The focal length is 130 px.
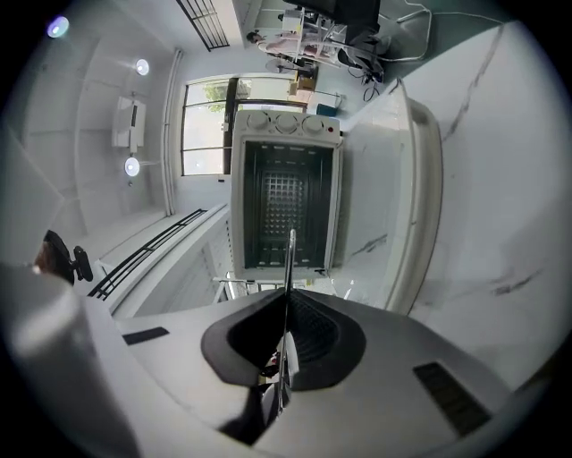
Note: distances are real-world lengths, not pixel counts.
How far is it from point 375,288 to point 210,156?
17.231ft

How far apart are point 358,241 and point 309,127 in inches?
10.64

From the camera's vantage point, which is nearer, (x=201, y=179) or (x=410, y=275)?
(x=410, y=275)

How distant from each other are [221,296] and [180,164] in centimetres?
483.8

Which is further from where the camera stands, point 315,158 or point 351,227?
point 315,158

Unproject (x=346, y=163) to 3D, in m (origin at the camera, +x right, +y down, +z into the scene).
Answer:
(0.142, -0.151, 0.301)

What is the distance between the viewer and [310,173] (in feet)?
1.176

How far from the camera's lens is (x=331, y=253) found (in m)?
0.337

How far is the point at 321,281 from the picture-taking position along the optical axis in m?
0.471

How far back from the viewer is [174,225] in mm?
3116

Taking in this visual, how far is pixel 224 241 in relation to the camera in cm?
447.8

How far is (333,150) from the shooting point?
301mm

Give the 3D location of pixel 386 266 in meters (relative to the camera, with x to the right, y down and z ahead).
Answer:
(0.154, 0.065, 0.180)

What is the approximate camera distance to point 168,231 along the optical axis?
2846 mm

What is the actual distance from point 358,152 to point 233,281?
1.904m

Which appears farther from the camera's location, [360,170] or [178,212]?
[178,212]

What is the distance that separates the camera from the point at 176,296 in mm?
1907

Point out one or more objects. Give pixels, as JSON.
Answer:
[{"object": "wire rack", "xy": [290, 269]}, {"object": "toaster oven", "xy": [283, 192]}]
